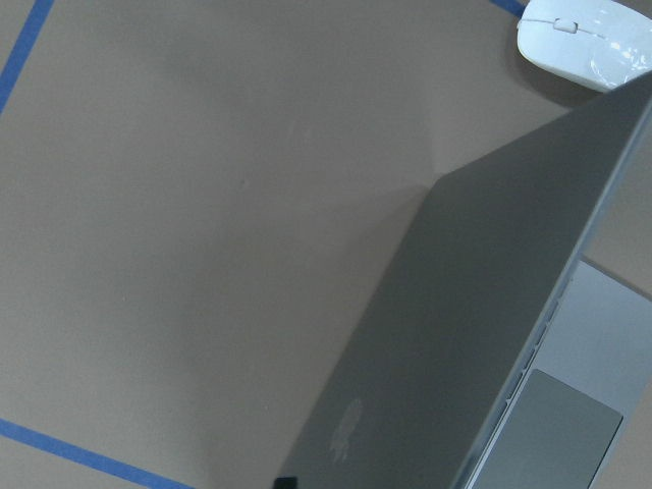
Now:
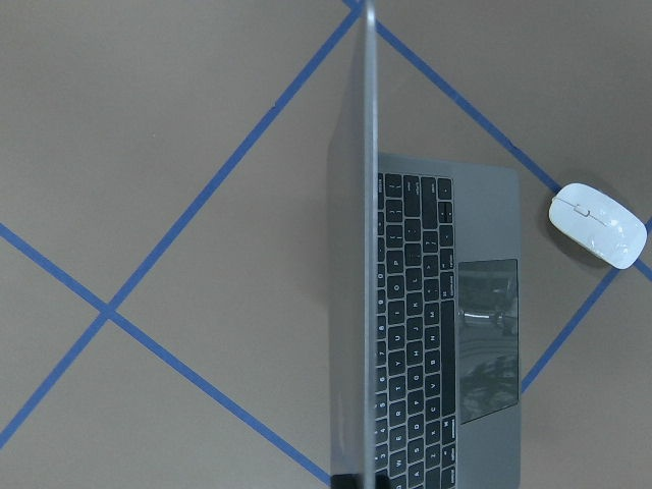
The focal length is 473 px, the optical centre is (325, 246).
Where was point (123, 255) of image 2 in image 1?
out of view
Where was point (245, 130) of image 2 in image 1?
[11, 33]
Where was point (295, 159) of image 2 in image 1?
[106, 58]
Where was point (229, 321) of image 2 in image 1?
[76, 337]
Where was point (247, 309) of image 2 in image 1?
[98, 311]
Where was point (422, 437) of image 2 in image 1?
hidden
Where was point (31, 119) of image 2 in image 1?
out of view
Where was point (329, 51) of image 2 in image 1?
out of view
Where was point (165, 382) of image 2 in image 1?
[3, 457]
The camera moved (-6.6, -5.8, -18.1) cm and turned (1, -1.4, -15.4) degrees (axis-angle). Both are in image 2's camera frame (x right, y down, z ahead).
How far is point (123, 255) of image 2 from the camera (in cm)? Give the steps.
Same point in image 1: out of view, so can't triangulate
Estimated depth ≈ 47.9 cm
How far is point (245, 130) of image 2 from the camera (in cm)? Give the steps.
Same point in image 1: (11, 33)
Lens distortion: small
Without the rotation = (11, 33) rotated by (-1, 1.4, 15.4) degrees = (95, -27)
Disparity in y = -27 − 130 = -157 px
Pixels from centre = -27 − 246 = -273 px
Depth = (focal length × move down − pixels from centre × move ahead) / disparity = (473 × (-5.8) − (-273) × (-18.1)) / (-157) = (-2743.4 − 4941.3) / (-157) = -7684.7 / (-157) = 48.9 cm
